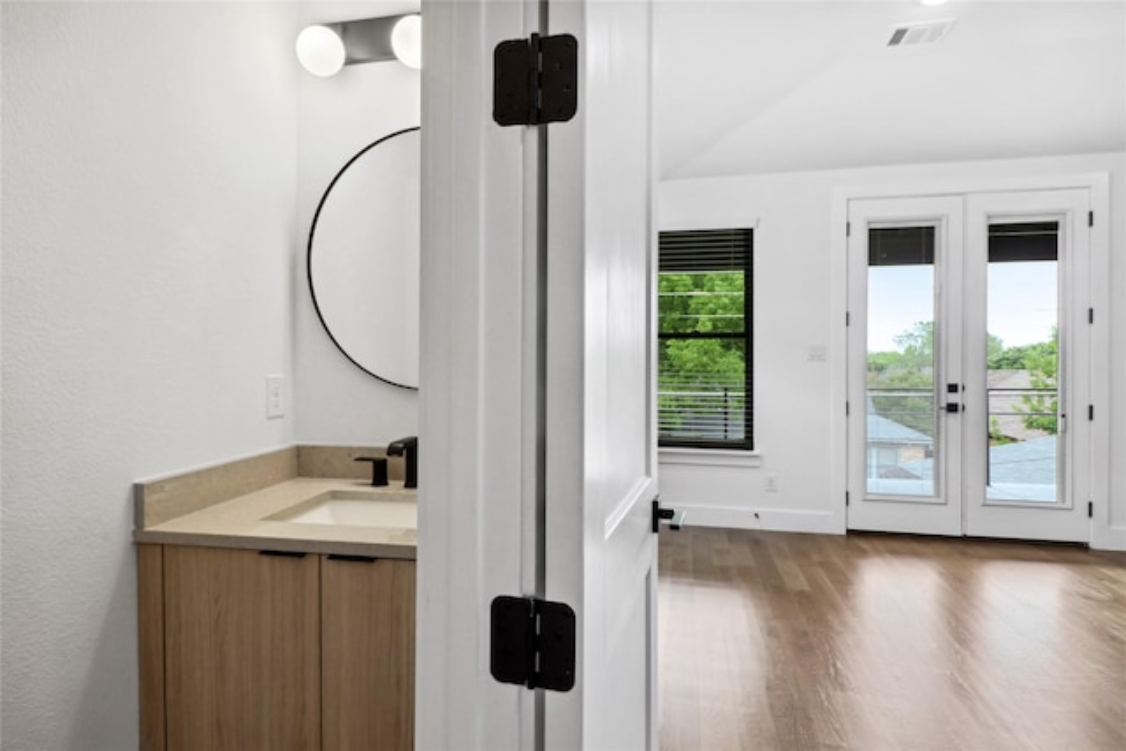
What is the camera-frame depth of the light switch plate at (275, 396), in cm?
189.9
